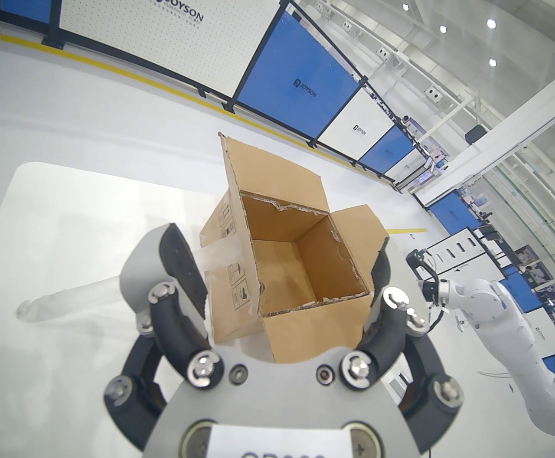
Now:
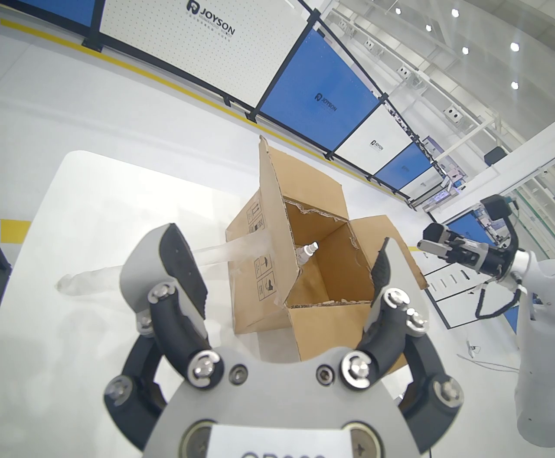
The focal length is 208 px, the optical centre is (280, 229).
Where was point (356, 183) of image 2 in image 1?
[341, 170]
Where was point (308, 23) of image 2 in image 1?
[280, 6]
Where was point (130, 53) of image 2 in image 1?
[94, 48]
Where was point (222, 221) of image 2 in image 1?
[195, 225]
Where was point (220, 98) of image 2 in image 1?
[195, 89]
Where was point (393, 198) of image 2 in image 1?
[378, 182]
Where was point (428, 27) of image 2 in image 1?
[405, 7]
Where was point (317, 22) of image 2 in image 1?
[291, 5]
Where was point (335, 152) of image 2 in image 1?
[318, 139]
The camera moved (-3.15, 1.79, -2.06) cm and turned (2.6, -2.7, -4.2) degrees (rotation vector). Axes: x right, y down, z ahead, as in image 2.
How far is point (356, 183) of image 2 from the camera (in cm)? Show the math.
In image 1: (341, 170)
Lens distortion: small
Corrected for the turn = (341, 170) rotated by (-2.6, 2.7, 4.2) degrees = (355, 184)
Shift in x = 355 - 356 = -1 px, too small to triangulate
Depth by eye ≈ 328.3 cm
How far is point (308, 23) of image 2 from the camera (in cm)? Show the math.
In image 1: (280, 6)
Lens distortion: too large to triangulate
Depth by eye ≈ 172.3 cm
